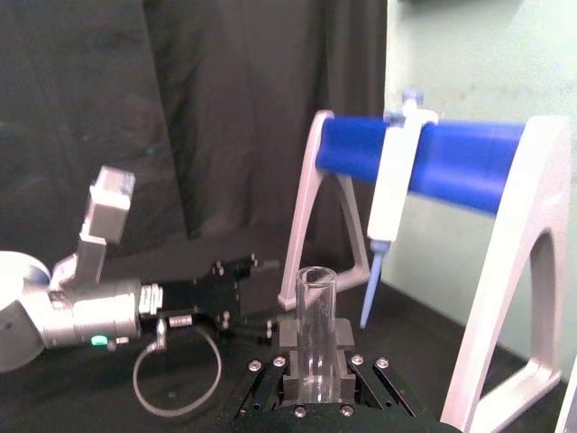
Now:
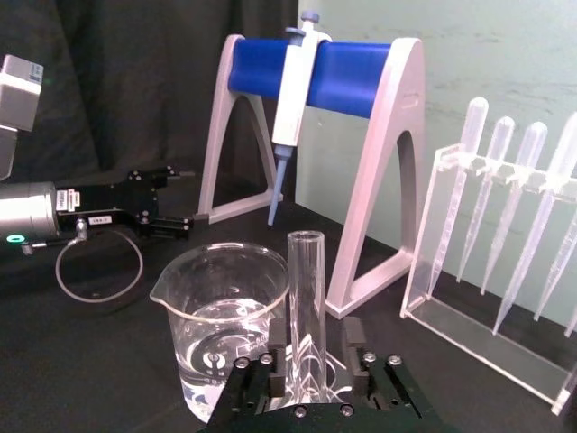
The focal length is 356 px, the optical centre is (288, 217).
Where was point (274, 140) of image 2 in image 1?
[369, 233]
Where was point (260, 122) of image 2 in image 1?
[347, 194]
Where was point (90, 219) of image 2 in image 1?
[171, 320]
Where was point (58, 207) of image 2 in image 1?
[140, 308]
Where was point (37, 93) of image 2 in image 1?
[126, 208]
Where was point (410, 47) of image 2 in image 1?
[554, 133]
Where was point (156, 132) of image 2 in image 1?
[241, 200]
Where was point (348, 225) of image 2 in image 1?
[467, 346]
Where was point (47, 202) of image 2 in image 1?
[131, 302]
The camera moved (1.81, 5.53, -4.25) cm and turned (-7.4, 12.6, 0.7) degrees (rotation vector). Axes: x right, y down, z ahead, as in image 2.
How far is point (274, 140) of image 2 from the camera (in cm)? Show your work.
Match in image 1: (369, 233)
Lens distortion: small
Without the rotation = (369, 233) rotated by (7.4, -12.6, -0.7) degrees = (289, 186)
Shift in y = 186 - 140 = 46 px
Pixels from centre = 186 - 217 = -31 px
Depth = (focal length * move down - pixels from centre * move ahead) / shift = (356 * 5.53 - (-31) * (-4.25)) / 46 = (1968.68 - 131.75) / 46 = 1836.93 / 46 = 39.9 cm
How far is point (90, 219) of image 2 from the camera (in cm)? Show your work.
Match in image 1: (171, 320)
Lens distortion: small
Without the rotation = (171, 320) rotated by (7.4, -12.6, -0.7) degrees = (82, 281)
Shift in y = 281 - 219 = 62 px
Pixels from centre = 281 - 217 = 64 px
Depth = (focal length * move down - pixels from centre * move ahead) / shift = (356 * 5.53 - 64 * (-4.25)) / 62 = (1968.68 - (-272)) / 62 = 2240.68 / 62 = 36.1 cm
